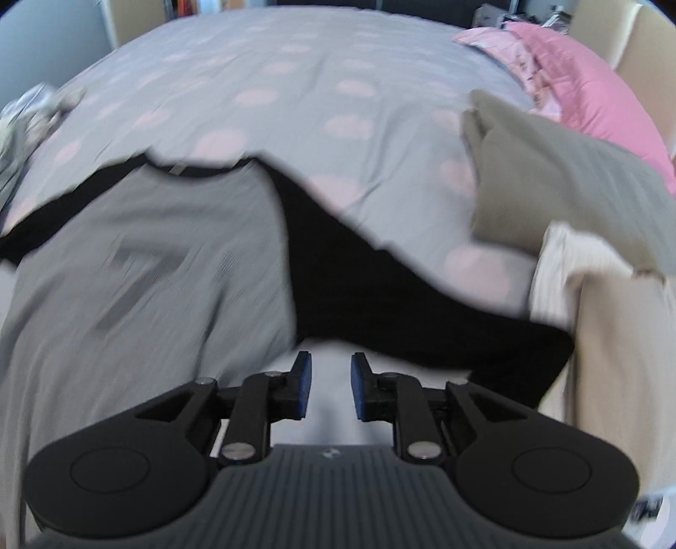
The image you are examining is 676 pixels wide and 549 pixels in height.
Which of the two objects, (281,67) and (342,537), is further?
(281,67)

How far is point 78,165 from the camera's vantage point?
35.0 cm

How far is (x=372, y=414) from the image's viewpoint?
88 mm

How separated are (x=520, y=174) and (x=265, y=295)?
294 mm

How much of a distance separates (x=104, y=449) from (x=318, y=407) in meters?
0.181

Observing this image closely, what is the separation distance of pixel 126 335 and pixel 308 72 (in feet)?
1.789

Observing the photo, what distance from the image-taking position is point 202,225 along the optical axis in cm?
28.6

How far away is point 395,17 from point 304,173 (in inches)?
43.52

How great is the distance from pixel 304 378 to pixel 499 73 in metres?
0.944

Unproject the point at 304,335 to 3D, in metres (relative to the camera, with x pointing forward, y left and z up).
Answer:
(0.236, 0.023, -0.038)

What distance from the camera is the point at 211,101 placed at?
43.4cm

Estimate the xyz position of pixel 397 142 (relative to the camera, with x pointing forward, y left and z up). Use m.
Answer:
(0.385, -0.083, 0.188)

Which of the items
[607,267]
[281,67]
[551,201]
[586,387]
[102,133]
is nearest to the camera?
[586,387]

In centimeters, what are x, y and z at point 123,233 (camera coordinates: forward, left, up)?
(27.7, 22.2, 5.4)

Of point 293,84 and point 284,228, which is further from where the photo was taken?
point 293,84

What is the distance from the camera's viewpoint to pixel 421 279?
263mm

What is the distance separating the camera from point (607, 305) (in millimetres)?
157

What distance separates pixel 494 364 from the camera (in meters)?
0.204

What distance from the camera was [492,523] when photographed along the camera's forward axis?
3.5cm

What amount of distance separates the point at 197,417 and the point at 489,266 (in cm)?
29.4

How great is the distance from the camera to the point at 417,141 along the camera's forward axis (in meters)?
0.392

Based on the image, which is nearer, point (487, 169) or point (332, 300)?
point (332, 300)

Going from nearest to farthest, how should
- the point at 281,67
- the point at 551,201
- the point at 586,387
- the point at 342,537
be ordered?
the point at 342,537 < the point at 586,387 < the point at 551,201 < the point at 281,67
